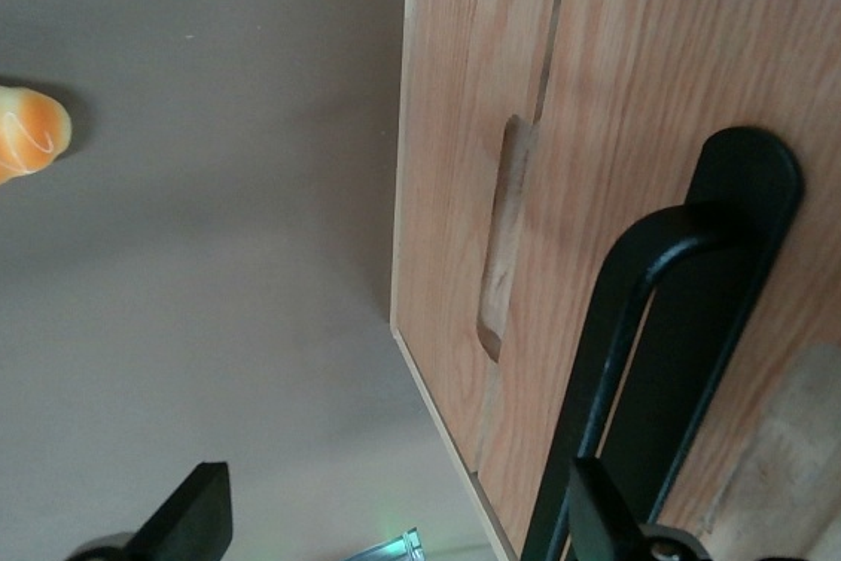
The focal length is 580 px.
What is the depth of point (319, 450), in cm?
51.8
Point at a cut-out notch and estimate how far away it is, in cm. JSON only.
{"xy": [500, 235], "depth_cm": 27.1}
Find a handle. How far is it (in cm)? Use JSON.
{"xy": [657, 337], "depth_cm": 17.3}
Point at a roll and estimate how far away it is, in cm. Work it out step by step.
Pixel: (12, 137)
Endpoints: (15, 87), (15, 176)
Apparent span = 176 - 87 = 89 px
Physical span ≈ 4.4 cm
Distance from the camera = focal length × physical span / apparent span = 580 × 4.4 / 89 = 28.7 cm
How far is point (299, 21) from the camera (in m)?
0.330
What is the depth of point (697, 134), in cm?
15.3
